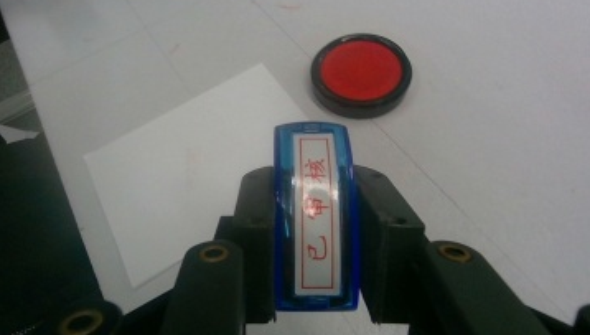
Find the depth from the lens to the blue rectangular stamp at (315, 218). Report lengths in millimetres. 86 millimetres.
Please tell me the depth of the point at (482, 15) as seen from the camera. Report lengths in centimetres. 28.9 centimetres.
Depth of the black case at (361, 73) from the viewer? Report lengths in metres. 0.251 metres.
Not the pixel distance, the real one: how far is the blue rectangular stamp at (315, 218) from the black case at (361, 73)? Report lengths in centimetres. 18.7 centimetres.
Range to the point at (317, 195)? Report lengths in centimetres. 8.8 centimetres.
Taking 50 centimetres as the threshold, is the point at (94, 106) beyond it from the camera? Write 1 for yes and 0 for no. 0
